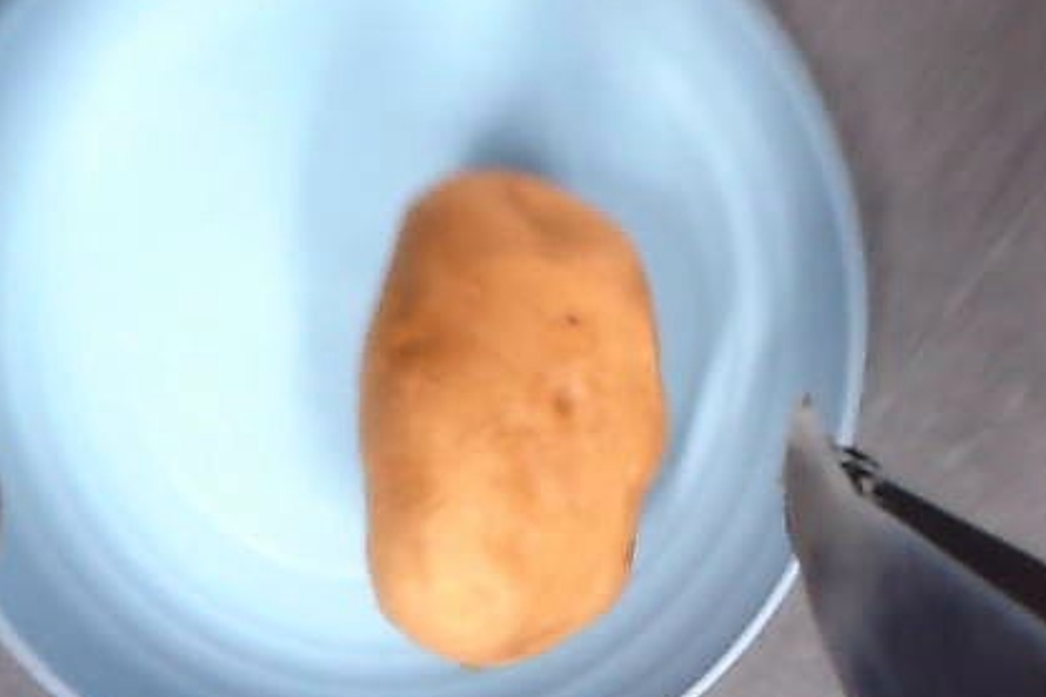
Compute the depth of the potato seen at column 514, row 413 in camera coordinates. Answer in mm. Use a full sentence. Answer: In camera coordinates, the potato seen at column 514, row 413 has a depth of 199 millimetres.
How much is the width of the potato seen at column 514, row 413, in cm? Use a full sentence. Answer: The real width of the potato seen at column 514, row 413 is roughly 5.7 centimetres.
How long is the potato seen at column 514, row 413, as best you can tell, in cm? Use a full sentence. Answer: The longest side of the potato seen at column 514, row 413 is approximately 9.1 centimetres.
